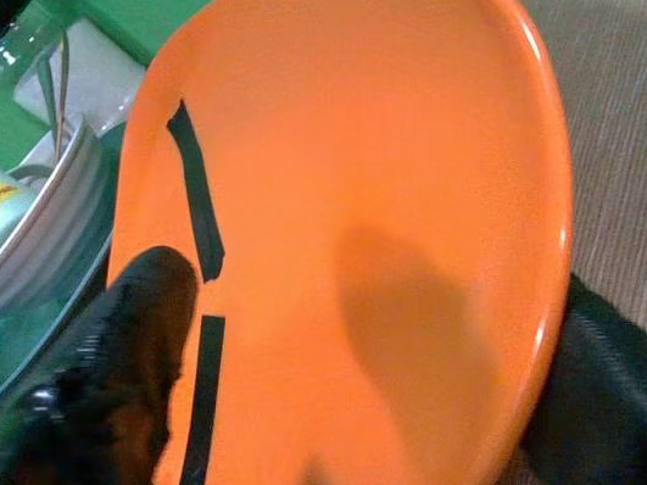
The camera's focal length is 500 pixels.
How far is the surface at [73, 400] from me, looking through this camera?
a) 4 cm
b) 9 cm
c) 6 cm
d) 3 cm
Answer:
c
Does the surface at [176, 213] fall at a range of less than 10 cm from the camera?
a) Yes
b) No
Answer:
b
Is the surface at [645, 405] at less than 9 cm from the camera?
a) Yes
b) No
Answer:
a
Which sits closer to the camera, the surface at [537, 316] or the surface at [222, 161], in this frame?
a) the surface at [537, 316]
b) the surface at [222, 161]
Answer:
a
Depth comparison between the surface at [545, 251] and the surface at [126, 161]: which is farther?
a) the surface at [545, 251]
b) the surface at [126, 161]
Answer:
b
